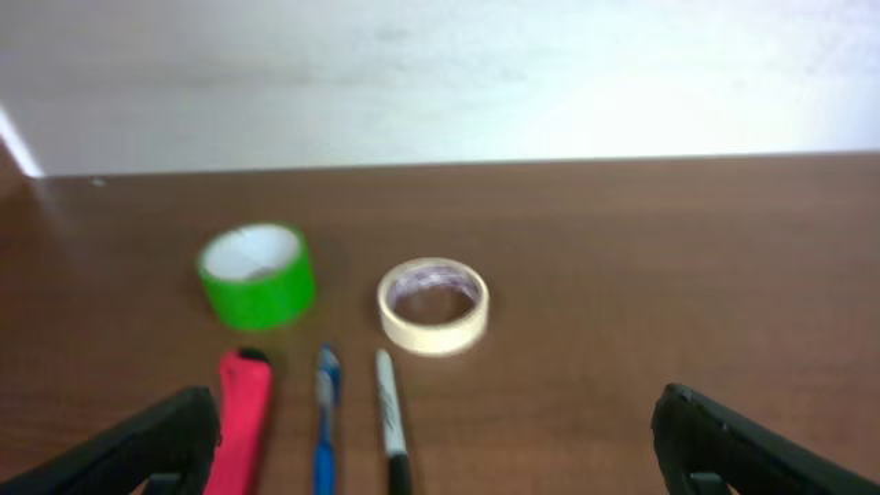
If the green tape roll at (255, 266) were nudged slightly to the right in the image, would the gap between it and the white tape roll at (422, 274) in the photo shrink? yes
To help a person at the camera spot the green tape roll at (255, 266), should I tell them it's left or right of the white tape roll at (422, 274)? left
